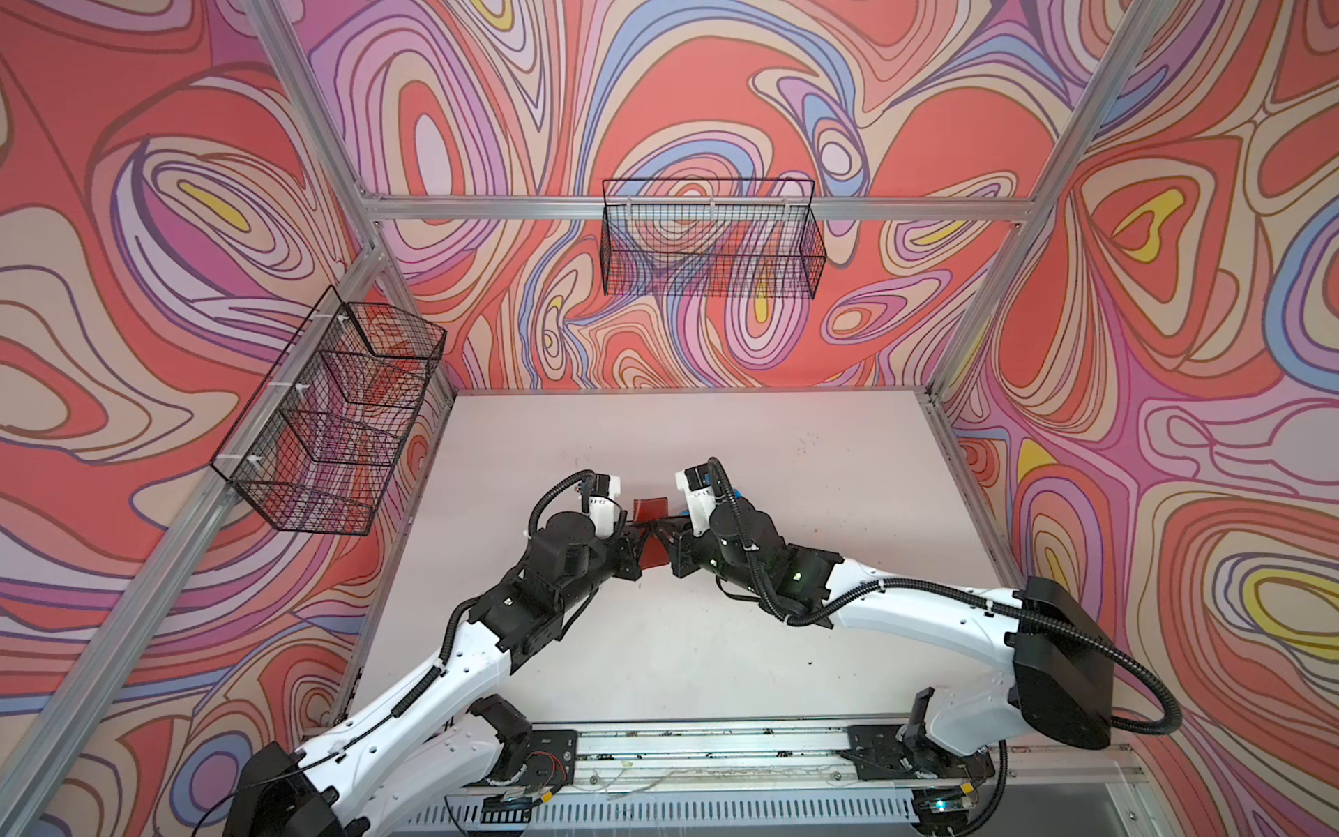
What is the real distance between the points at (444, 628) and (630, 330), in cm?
79.1
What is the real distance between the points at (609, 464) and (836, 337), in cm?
59.8
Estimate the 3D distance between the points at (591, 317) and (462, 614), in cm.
75.1
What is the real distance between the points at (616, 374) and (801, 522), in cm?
56.2
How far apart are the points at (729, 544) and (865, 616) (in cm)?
15.9
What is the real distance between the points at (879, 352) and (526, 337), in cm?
83.0
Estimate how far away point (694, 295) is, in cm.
110.3
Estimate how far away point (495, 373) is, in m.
1.243
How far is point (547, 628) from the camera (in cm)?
56.3
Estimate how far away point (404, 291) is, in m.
1.041
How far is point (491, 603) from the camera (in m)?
0.561
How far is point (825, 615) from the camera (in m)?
0.563
